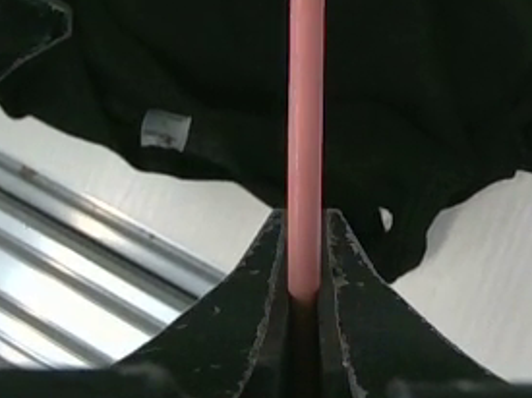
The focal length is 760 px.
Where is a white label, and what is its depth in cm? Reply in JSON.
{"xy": [165, 132], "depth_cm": 35.9}
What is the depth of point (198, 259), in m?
0.381
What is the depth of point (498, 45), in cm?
31.7
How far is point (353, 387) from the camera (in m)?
0.068
